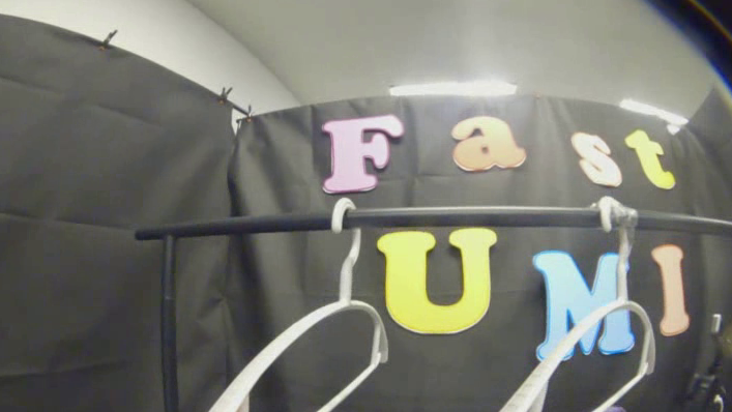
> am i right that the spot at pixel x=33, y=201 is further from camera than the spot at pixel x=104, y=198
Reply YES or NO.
NO
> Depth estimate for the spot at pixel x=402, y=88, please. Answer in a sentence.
It's roughly 276.1 centimeters from the lens.
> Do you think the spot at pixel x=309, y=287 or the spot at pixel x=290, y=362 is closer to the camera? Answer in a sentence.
The spot at pixel x=290, y=362 is closer to the camera.
